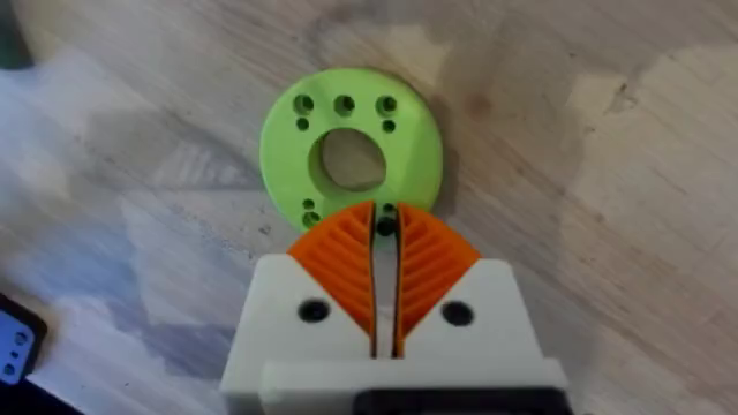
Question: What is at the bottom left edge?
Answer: It is a partly visible black object with a pale blue face that has small dark holes.

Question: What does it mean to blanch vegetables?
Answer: Boil briefly, then chill in ice water

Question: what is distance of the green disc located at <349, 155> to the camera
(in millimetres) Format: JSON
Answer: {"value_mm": 218}

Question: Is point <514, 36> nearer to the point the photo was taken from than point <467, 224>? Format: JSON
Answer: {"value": true}

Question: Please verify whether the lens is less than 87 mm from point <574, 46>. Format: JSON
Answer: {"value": false}

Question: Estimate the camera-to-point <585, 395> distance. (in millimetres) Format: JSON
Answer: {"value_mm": 242}

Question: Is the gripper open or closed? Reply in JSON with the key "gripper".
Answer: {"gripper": "nearly closed"}

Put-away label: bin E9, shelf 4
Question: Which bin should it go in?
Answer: It should go in bin E9.

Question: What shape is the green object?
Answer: Round, with a central hole

